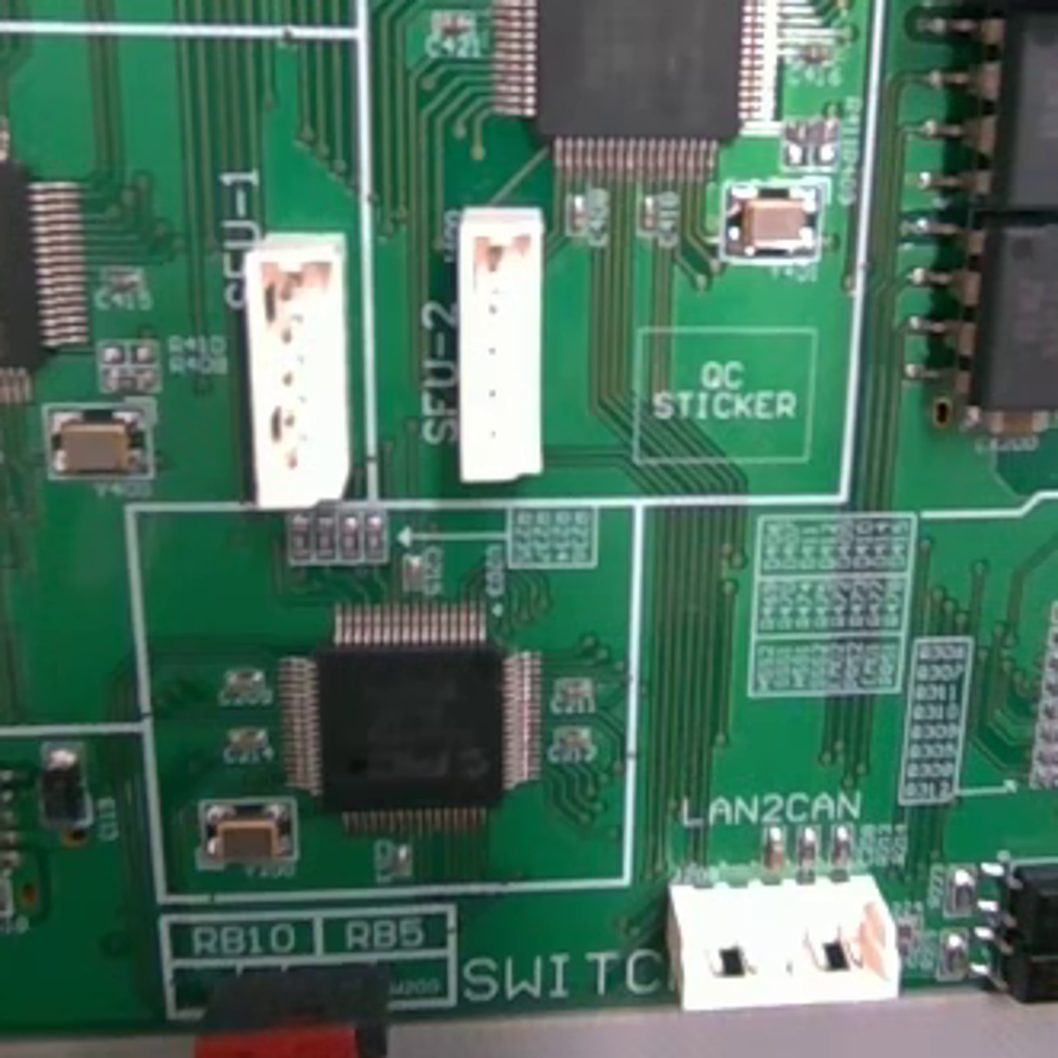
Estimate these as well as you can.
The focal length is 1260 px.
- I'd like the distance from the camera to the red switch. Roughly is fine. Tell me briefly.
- In this image, the depth of the red switch is roughly 7 centimeters.
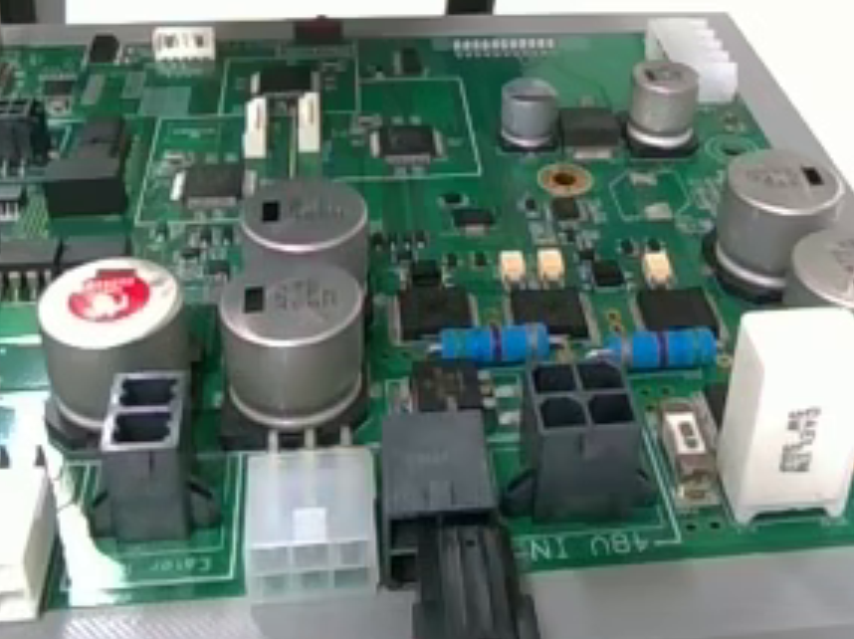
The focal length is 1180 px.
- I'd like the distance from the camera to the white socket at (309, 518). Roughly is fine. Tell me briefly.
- In this image, the depth of the white socket at (309, 518) is roughly 13 centimeters.
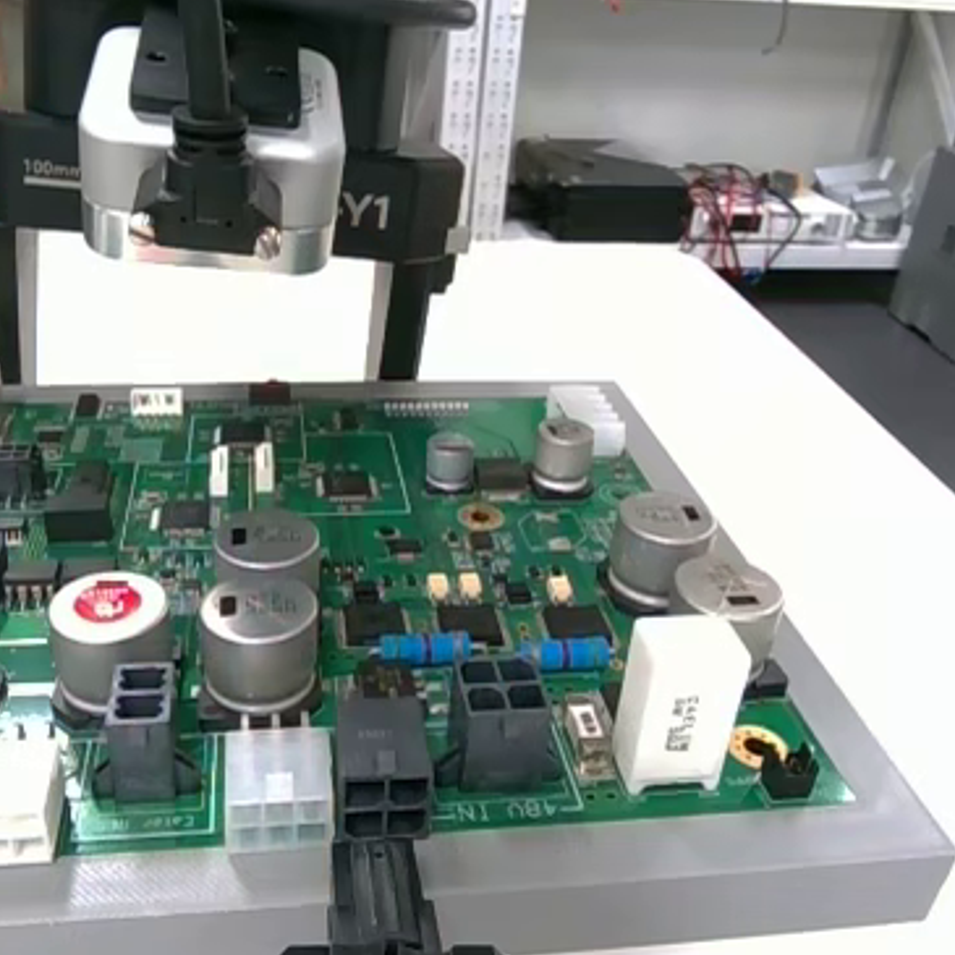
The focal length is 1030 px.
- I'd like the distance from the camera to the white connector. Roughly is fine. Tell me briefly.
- In this image, the depth of the white connector is roughly 14 centimeters.
